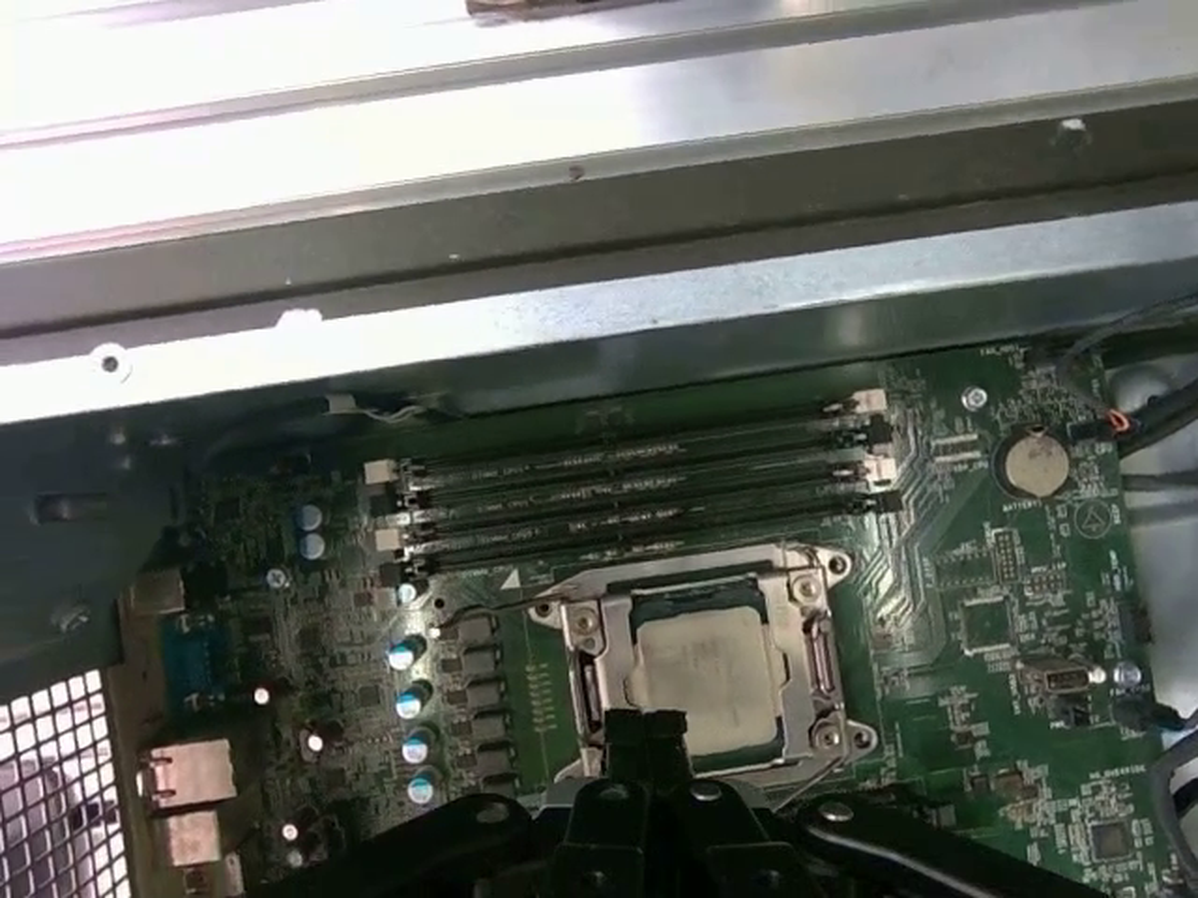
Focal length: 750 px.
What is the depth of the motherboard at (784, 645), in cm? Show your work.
Real size ≈ 30.2 cm
Edge pixels: (169, 697), (1144, 615)
Apparent size = √((1144 − 169)² + (697 − 615)²) = 978 px
Depth = focal length × real size ÷ apparent size = 750 × 30.2 ÷ 978 = 23.2 cm
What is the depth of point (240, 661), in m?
0.233
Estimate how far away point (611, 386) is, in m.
0.220
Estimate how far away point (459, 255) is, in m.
0.086
